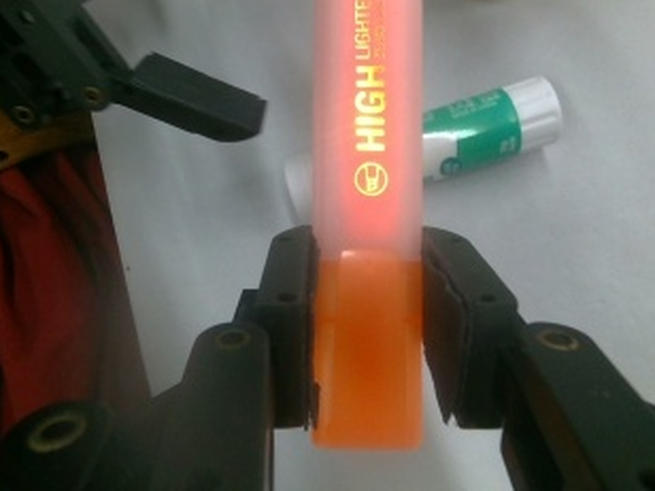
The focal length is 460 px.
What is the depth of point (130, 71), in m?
0.130
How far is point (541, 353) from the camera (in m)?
0.064
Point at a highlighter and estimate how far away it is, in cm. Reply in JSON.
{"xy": [366, 92], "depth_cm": 8.1}
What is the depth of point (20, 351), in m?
0.235
